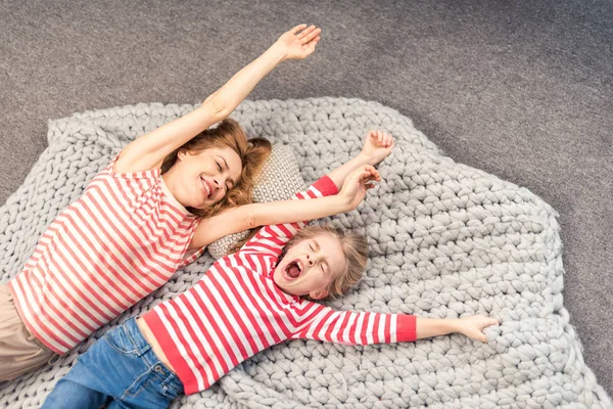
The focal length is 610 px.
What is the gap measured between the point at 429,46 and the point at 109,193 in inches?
38.2

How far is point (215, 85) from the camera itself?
1708 millimetres

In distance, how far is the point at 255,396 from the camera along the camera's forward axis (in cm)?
123

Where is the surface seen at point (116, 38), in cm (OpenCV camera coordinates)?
(-55, -48, 176)

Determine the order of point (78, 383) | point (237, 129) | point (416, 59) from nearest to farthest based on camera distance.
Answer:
1. point (78, 383)
2. point (237, 129)
3. point (416, 59)

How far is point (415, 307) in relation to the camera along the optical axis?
4.34ft

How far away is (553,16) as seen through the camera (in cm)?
173

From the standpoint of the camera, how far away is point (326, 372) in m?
1.29

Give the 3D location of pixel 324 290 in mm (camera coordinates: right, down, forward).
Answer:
(39, 188, 1321)

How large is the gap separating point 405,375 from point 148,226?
64 centimetres

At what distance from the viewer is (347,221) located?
1.42m

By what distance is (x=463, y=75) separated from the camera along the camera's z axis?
65.8 inches

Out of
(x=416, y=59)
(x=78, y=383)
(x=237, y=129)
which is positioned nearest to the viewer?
(x=78, y=383)

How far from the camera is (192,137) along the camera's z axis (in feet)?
4.47

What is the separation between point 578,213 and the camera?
4.84ft

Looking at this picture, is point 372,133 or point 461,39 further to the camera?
point 461,39

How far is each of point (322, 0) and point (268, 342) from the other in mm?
1043

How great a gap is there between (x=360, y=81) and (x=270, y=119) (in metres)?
0.31

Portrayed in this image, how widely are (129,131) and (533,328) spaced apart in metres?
1.06

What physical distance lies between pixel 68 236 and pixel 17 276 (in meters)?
0.15

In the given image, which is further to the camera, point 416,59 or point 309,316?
point 416,59

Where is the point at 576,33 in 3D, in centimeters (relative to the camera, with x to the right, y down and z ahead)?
(76, -48, 170)
